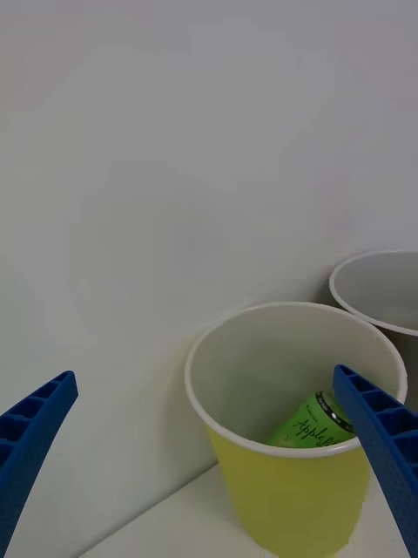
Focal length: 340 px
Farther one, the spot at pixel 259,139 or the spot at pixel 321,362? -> the spot at pixel 321,362
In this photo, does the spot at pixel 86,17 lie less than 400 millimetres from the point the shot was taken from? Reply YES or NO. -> YES
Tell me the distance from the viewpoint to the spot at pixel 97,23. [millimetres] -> roughly 253 millimetres
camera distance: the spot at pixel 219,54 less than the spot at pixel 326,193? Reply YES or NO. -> YES
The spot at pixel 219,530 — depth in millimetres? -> roughly 420 millimetres
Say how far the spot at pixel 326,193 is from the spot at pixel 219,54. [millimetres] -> roughly 206 millimetres
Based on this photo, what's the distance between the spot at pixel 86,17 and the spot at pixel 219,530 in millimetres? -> roughly 541 millimetres
